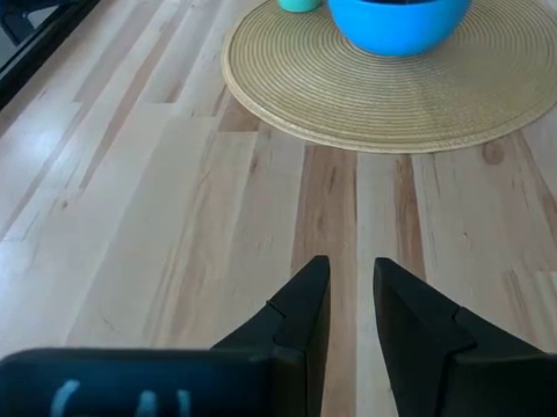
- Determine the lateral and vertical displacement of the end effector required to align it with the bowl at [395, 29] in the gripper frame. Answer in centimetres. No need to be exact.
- Right 5 cm; up 10 cm.
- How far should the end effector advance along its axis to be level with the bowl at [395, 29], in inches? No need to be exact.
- About 11 in.
